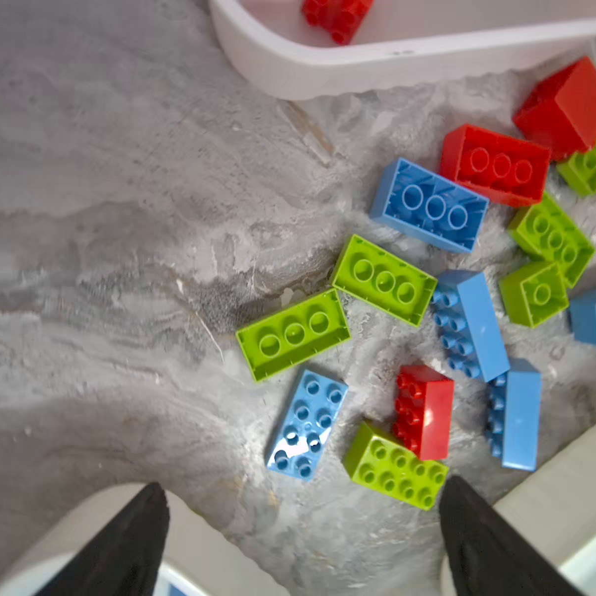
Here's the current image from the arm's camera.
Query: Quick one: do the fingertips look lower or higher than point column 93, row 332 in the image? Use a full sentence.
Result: In the image, the fingertips appear lower than point column 93, row 332.
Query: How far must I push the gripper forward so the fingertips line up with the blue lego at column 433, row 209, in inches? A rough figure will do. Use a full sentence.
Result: The gripper's remaining advance to be level with the blue lego at column 433, row 209 is 6 in.
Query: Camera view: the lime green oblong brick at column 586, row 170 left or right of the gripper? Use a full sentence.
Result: To center on the lime green oblong brick at column 586, row 170, the arm must translate right.
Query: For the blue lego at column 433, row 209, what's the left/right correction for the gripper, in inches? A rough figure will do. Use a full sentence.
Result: The sideways correction needed to align the end effector with the blue lego at column 433, row 209 is 3 in right.
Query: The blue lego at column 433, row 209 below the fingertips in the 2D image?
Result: No.
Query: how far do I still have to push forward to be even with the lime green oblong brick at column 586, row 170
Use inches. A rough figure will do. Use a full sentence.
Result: In the gripper's forward direction, the gap from the tips to the lime green oblong brick at column 586, row 170 measures 7 in.
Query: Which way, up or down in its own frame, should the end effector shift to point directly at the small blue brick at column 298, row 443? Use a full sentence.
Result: For pointing at the small blue brick at column 298, row 443, the required vertical shift in the tool frame is down.
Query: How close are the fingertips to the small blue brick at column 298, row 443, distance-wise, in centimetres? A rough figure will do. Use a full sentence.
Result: The gap between the jaw tips and the small blue brick at column 298, row 443 is about 12 cm.
